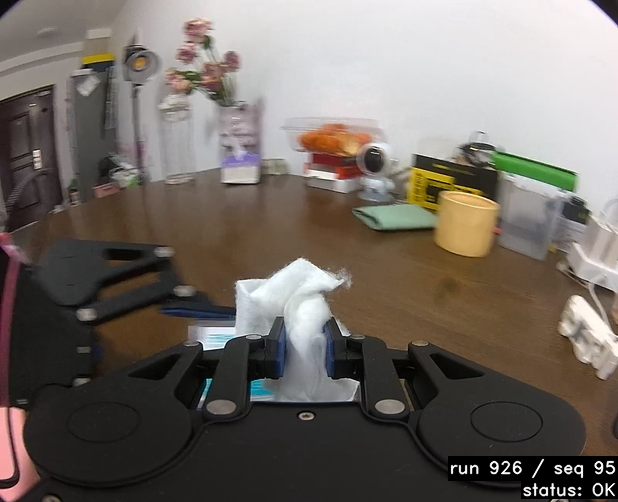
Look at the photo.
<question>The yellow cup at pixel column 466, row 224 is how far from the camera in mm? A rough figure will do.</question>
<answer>356 millimetres</answer>
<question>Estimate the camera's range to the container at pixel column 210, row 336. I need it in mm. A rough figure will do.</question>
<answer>165 millimetres</answer>
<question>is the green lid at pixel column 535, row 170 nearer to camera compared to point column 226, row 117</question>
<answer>yes</answer>
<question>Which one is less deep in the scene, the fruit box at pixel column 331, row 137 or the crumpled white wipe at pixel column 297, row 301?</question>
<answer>the crumpled white wipe</answer>
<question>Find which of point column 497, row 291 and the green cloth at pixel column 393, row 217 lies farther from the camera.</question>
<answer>the green cloth at pixel column 393, row 217</answer>
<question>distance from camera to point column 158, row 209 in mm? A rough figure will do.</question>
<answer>594 millimetres</answer>
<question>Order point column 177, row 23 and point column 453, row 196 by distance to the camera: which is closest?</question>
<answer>point column 453, row 196</answer>
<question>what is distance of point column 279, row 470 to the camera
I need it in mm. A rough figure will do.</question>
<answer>39 millimetres</answer>
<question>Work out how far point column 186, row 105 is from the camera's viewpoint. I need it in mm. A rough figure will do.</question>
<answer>755 millimetres</answer>
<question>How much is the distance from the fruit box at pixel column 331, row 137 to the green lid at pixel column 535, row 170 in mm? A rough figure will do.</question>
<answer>442 millimetres</answer>
